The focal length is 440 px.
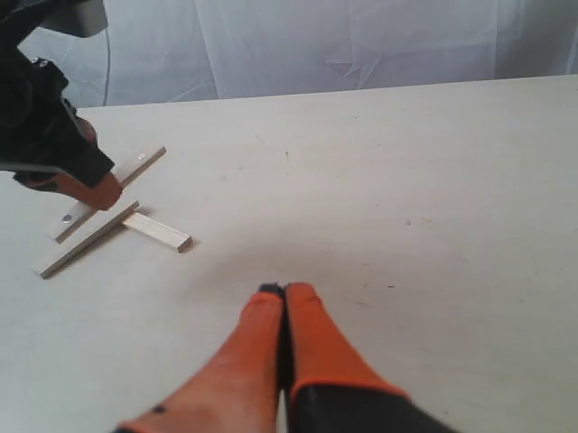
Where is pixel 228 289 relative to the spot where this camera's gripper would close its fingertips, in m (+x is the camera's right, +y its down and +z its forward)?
(-0.048, 0.043, 0.243)

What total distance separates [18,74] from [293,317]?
215mm

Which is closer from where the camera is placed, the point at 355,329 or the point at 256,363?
the point at 256,363

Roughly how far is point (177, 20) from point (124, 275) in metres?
0.51

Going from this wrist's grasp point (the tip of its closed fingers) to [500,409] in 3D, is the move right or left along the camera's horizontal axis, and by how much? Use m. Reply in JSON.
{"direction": "right", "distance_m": 0.125}

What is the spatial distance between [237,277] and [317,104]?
34.0cm

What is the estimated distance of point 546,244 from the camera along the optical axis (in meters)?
0.36

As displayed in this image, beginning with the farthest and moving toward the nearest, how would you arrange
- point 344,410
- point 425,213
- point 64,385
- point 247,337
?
point 425,213
point 64,385
point 247,337
point 344,410

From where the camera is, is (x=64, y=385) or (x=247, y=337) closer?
(x=247, y=337)

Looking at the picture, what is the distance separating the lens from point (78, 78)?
82.8 cm

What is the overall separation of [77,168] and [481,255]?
305 mm

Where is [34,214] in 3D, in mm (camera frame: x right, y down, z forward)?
(-272, 18, 484)

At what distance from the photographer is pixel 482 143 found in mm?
499

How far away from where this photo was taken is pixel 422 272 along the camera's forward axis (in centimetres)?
35.4

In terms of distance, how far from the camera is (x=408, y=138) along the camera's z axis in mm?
526

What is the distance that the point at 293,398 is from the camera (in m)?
0.09

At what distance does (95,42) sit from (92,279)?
0.55 m

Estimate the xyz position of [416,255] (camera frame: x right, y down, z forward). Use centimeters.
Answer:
(10.7, 4.8, 37.0)

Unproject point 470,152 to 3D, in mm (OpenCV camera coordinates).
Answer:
(200, -50, 488)

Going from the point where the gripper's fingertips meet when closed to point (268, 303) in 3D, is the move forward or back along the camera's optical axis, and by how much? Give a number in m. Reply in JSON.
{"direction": "back", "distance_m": 0.017}

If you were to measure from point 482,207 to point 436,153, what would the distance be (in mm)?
102

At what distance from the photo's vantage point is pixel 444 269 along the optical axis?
1.163 feet

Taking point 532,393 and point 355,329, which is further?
point 355,329

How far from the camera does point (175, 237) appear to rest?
0.41 m

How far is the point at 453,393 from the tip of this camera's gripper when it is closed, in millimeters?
203

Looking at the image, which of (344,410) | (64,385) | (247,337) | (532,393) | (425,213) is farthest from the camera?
(425,213)

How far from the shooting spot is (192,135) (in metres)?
0.60
